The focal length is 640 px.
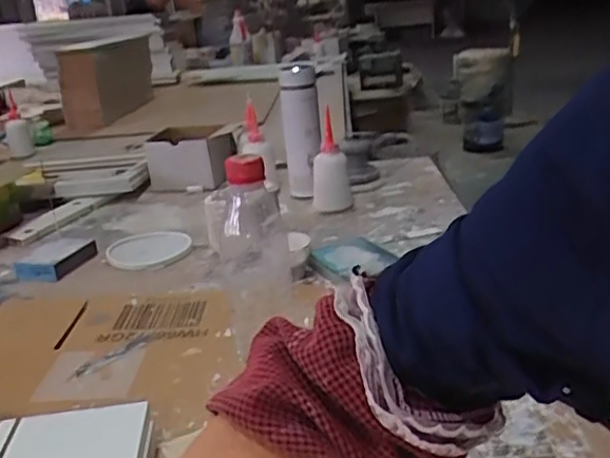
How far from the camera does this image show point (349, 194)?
1.084m

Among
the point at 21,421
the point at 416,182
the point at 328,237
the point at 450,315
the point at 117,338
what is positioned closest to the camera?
the point at 450,315

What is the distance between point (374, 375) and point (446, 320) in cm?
4.3

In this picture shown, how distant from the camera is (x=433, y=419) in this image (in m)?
0.286

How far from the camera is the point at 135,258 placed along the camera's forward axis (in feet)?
3.031

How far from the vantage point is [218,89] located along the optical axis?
2.805 m

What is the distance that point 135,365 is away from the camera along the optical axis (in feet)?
2.148

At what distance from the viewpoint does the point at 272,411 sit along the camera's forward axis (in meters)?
0.294

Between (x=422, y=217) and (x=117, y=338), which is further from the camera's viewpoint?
(x=422, y=217)

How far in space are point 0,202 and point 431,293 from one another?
92.5 cm

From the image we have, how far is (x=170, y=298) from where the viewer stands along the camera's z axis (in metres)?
0.783

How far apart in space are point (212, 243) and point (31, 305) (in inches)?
10.27

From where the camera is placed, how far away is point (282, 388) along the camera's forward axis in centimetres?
29.4

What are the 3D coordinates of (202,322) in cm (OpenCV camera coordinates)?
(-11.6, 10.5, 72.1)

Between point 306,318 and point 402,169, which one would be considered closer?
point 306,318

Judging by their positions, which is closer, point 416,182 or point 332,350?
point 332,350

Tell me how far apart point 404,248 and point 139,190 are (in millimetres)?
564

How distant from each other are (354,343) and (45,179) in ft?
3.518

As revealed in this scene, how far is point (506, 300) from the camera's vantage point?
0.872 ft

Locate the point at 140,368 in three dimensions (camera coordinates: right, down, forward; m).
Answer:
(-0.166, 0.141, 0.646)

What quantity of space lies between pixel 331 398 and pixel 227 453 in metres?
0.054

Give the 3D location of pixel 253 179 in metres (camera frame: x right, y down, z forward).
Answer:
(-0.042, -0.040, 0.521)

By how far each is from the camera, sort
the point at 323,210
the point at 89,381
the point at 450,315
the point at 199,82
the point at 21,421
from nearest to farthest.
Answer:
the point at 450,315, the point at 21,421, the point at 89,381, the point at 323,210, the point at 199,82
